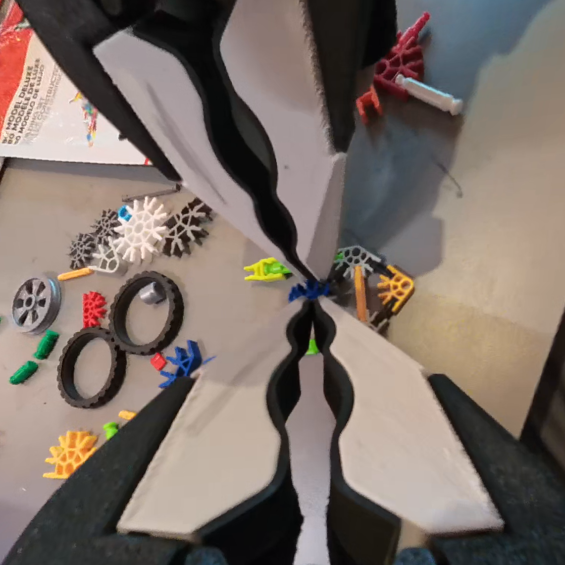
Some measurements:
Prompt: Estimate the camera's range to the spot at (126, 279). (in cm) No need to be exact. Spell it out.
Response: Twenty-four centimetres

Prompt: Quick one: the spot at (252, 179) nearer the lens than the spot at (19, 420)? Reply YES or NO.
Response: YES

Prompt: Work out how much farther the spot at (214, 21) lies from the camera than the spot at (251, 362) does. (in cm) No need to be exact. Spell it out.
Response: Three centimetres

